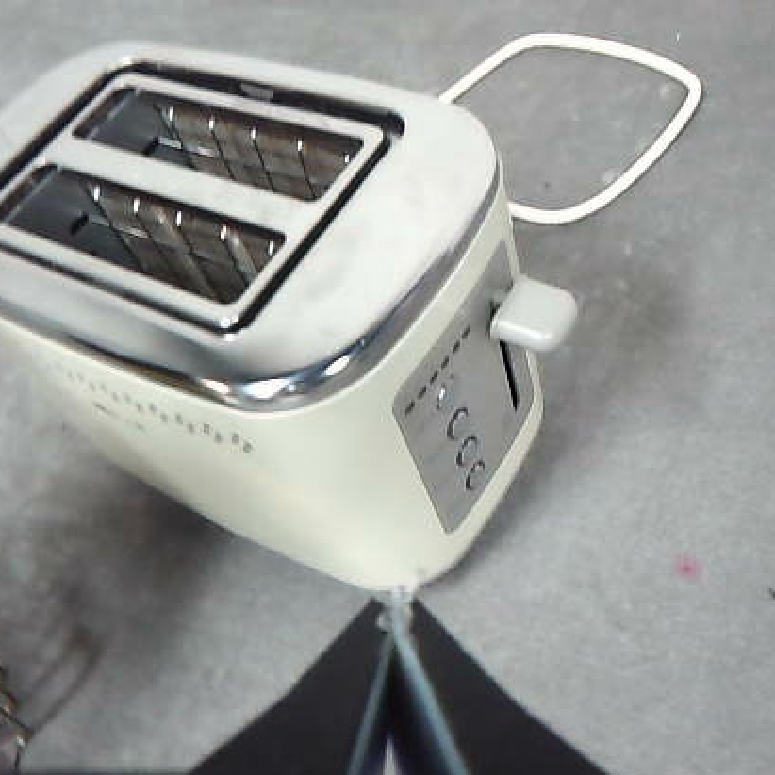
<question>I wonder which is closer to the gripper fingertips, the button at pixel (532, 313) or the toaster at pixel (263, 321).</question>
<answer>toaster</answer>
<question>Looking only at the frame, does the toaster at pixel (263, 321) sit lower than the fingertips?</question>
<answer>no</answer>
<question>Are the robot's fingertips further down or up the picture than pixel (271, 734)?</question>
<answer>up</answer>
